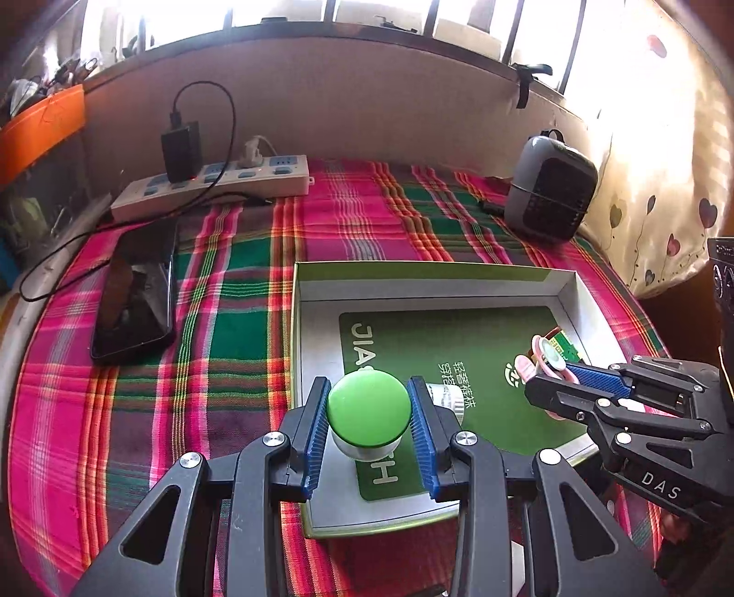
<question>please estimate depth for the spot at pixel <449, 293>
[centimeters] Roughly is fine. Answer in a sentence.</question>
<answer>The distance between the lens and the spot at pixel <449, 293> is 20 cm.</answer>
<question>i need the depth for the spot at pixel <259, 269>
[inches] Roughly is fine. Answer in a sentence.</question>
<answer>The z-distance from the camera to the spot at pixel <259, 269> is 8 in.</answer>
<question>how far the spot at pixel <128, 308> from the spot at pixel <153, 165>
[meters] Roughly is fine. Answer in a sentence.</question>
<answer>The real-world distance between the spot at pixel <128, 308> and the spot at pixel <153, 165> is approximately 0.29 m.</answer>
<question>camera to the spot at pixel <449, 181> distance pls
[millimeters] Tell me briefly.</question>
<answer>The depth of the spot at pixel <449, 181> is 387 mm.</answer>
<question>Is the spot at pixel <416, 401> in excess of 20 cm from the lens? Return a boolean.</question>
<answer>false</answer>
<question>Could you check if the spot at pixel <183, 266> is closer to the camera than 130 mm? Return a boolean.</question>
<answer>false</answer>
